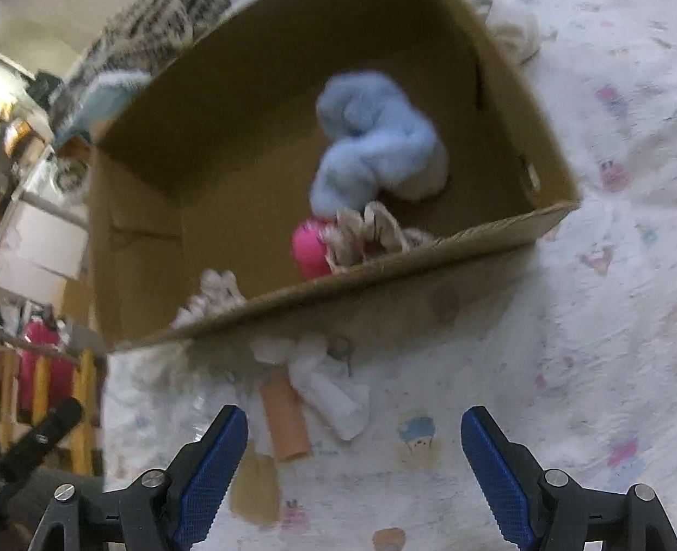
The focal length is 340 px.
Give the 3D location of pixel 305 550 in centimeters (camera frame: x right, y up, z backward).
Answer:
(-2.2, -15.8, -14.6)

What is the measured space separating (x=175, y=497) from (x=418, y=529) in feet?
0.41

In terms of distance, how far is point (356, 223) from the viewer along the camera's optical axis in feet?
0.51

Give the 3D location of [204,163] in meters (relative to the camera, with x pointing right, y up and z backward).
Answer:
(-0.129, 0.111, -0.294)

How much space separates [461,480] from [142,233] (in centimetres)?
29.6

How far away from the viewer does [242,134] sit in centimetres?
27.5

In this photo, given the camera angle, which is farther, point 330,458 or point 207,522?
point 330,458

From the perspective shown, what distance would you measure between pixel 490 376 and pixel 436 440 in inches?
1.65

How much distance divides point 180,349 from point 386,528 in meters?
0.22

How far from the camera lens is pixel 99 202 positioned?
219 mm

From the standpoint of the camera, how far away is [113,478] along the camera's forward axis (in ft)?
0.84

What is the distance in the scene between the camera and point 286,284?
0.24m

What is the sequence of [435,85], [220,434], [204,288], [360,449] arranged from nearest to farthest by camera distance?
[220,434] < [360,449] < [435,85] < [204,288]

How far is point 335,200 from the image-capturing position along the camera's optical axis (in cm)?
17.7

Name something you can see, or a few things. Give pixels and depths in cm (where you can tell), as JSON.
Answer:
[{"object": "cream cloth", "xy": [513, 27]}, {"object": "pink ball", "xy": [307, 250], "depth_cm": 19.0}, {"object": "cardboard box", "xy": [413, 267]}, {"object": "tan roll", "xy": [282, 419], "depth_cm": 19.3}]

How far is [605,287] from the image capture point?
129 mm

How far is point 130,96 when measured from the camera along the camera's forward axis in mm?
545

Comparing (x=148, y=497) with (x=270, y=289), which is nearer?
(x=148, y=497)
